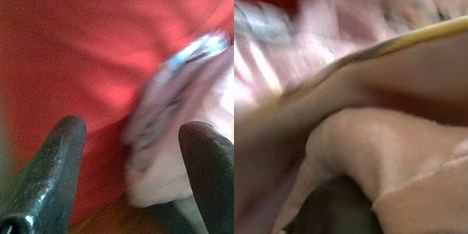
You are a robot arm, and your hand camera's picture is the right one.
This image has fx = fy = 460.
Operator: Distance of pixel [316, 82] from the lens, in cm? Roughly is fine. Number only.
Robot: 9
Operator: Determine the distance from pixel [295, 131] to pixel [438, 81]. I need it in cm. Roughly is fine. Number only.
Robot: 3
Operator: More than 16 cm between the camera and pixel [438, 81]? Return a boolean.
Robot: false
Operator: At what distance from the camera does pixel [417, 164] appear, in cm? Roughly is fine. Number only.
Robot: 7
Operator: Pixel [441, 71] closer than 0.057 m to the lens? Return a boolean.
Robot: false
